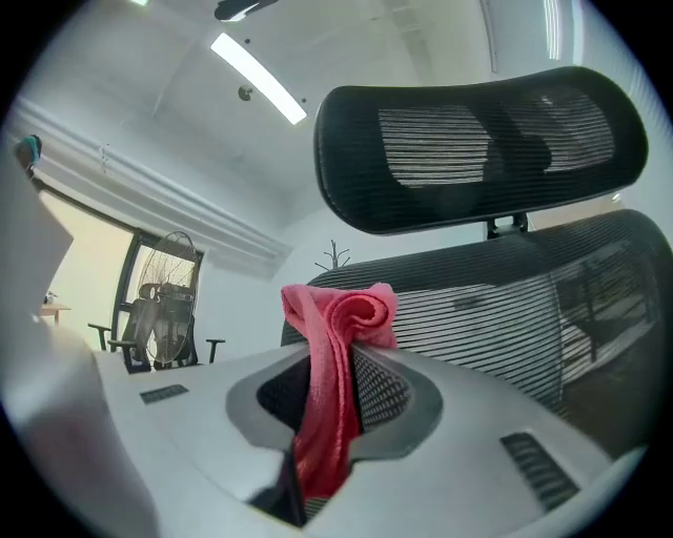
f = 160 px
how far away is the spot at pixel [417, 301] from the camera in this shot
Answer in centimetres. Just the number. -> 13.5
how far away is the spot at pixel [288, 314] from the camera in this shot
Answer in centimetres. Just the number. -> 10.3
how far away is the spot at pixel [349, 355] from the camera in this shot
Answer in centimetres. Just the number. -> 9.6
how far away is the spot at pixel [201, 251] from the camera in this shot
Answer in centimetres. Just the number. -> 172.4
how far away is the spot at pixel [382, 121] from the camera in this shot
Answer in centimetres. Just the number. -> 9.2
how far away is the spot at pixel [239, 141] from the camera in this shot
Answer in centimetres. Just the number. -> 174.5
